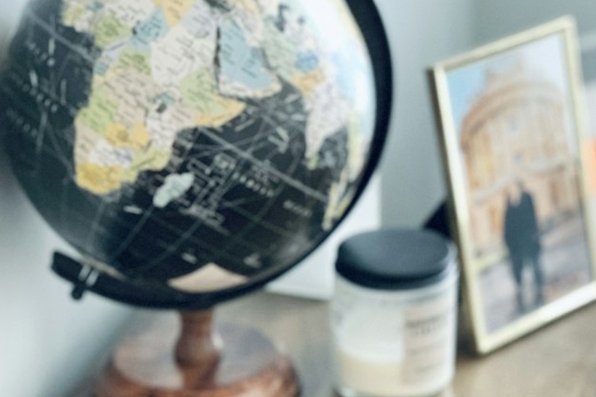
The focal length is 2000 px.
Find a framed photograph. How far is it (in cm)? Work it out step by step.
Position in the image: (520, 181)
Endpoints: (513, 36), (528, 331)
Span in pixels = √((528 − 513)² + (331 − 36)²) = 295 px
Physical span ≈ 18.3 cm
Depth = focal length × physical span ÷ span in pixels = 2000 × 18.3 ÷ 295 = 124.1 cm
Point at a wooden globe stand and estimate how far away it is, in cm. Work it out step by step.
Position in the image: (197, 380)
Endpoints: (98, 383), (294, 375)
Span in pixels = √((294 − 98)² + (383 − 375)²) = 196 px
Physical span ≈ 11.3 cm
Depth = focal length × physical span ÷ span in pixels = 2000 × 11.3 ÷ 196 = 115.3 cm
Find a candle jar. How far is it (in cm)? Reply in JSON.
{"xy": [394, 317], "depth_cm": 113.5}
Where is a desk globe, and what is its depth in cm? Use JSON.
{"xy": [196, 140], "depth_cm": 99.5}
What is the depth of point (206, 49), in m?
0.988
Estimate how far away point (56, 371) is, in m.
1.168
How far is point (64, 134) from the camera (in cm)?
99.8
